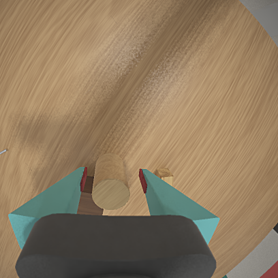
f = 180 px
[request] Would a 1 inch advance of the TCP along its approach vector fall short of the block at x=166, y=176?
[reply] Yep.
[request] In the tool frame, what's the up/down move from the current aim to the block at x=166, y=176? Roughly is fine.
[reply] 1 inch down.
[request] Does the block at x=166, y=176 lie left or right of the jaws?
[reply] Right.
